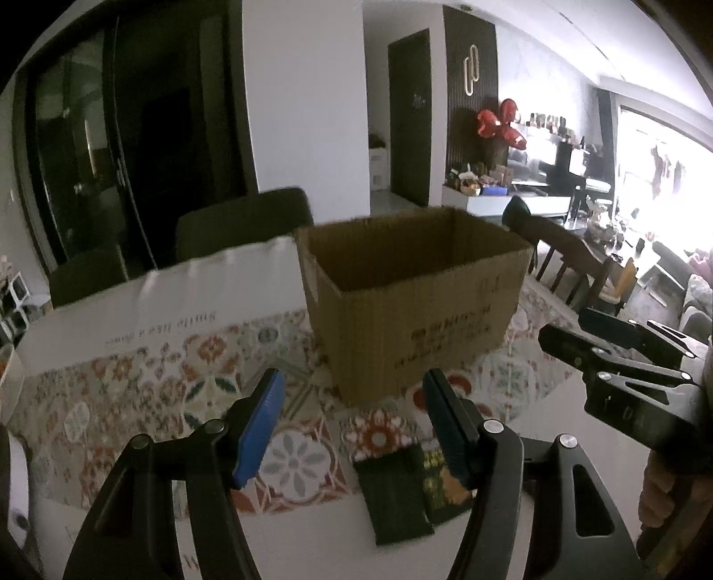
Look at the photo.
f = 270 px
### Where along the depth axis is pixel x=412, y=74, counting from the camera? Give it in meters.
2.20 meters from the camera.

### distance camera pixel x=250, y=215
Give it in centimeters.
About 64 centimeters from the camera.

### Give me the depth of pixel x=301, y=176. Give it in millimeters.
Roughly 1274 millimeters.

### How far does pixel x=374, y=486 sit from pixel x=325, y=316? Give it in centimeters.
Approximately 17 centimeters.

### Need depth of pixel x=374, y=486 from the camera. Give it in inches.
Somewhere near 8 inches.

